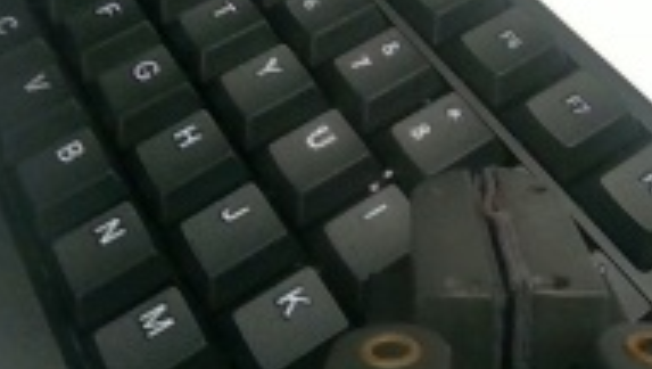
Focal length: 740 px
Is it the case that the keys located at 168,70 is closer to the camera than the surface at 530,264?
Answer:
no
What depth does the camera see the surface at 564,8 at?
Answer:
166 mm
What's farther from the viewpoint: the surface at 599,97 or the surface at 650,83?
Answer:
the surface at 650,83
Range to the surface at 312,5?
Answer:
146 mm
